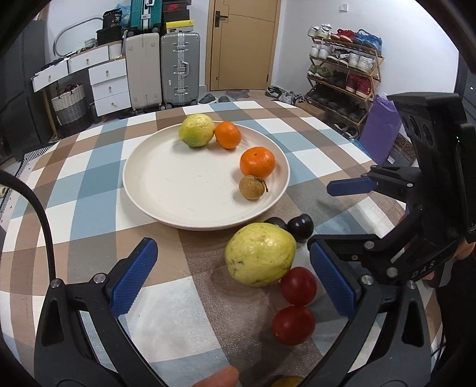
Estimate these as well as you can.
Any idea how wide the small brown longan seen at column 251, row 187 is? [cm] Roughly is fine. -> 3 cm
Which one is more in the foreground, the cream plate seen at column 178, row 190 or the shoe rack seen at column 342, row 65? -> The cream plate
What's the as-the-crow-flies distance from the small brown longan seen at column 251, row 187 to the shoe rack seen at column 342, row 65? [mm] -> 1704 mm
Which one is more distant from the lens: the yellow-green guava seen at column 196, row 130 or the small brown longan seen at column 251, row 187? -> The yellow-green guava
